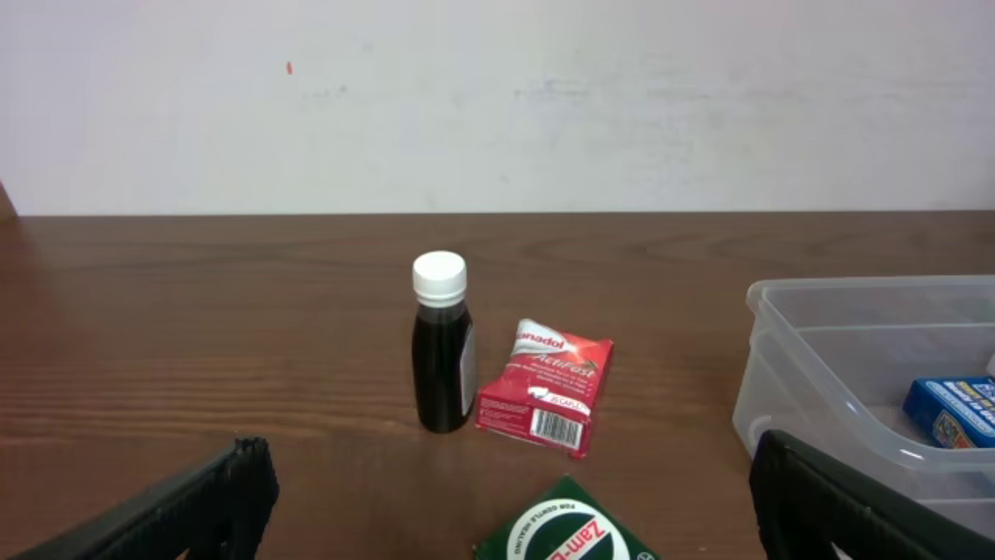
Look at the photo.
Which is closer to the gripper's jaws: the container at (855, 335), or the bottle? the bottle
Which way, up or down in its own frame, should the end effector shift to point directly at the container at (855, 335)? down
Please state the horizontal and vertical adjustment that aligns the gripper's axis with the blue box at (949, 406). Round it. 27 centimeters to the right / 13 centimeters down
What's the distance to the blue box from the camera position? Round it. roughly 30 centimeters
